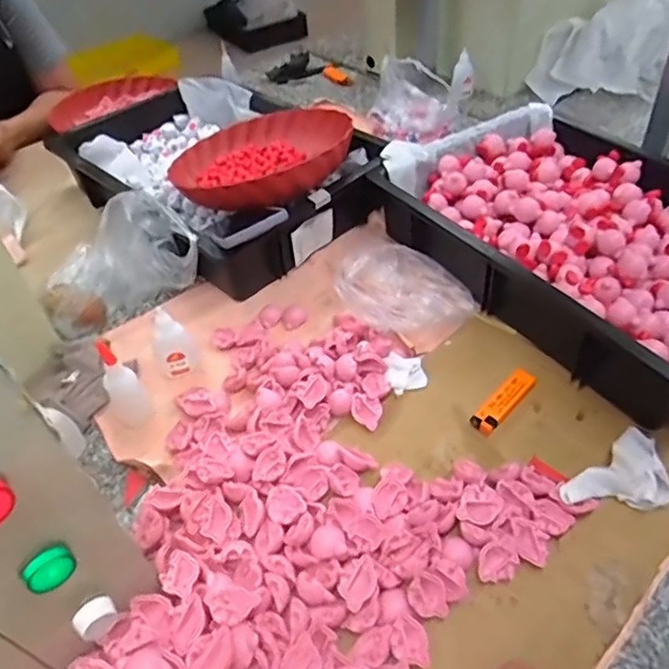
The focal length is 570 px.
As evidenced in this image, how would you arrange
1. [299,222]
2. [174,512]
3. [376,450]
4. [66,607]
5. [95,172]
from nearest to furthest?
1. [66,607]
2. [174,512]
3. [376,450]
4. [299,222]
5. [95,172]

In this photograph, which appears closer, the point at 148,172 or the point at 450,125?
the point at 148,172

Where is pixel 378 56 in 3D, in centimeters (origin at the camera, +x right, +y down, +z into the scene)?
(9.4, -59.4, 120.8)

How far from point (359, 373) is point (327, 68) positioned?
91.2cm

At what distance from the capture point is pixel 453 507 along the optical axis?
0.479 metres

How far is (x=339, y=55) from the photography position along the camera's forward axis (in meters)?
1.320

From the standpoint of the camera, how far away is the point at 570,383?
1.908 ft

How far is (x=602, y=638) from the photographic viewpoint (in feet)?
1.385

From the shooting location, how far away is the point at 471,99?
1.067 metres

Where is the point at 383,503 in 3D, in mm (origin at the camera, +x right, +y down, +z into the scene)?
(41, 142, 485)

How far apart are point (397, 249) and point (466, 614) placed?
405 mm

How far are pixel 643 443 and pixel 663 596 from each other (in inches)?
5.04

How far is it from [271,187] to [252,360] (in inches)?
8.19

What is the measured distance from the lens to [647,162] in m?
0.717

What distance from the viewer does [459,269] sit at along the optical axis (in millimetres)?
670

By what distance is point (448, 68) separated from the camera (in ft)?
3.800

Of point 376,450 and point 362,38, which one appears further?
point 362,38

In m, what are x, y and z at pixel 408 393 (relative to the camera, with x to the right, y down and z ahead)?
(0.077, 0.061, 0.592)

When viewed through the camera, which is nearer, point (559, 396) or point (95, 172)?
point (559, 396)

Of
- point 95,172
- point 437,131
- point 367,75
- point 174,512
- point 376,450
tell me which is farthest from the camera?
point 367,75

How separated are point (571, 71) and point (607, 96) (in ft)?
0.273

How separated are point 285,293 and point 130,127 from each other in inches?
18.41

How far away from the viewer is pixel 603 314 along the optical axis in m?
0.575
